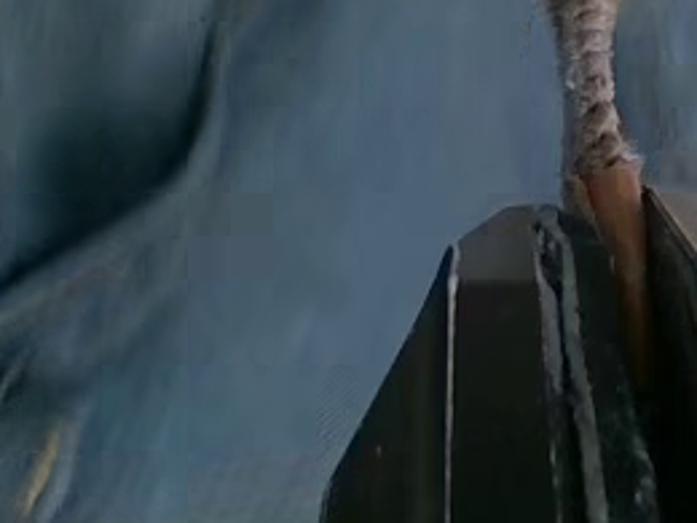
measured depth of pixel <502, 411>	6.4 centimetres
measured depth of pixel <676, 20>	31.5 centimetres
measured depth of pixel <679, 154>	30.6 centimetres
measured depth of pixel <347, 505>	6.5 centimetres
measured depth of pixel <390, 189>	23.5 centimetres
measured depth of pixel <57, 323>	16.4 centimetres
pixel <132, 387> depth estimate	17.2 centimetres
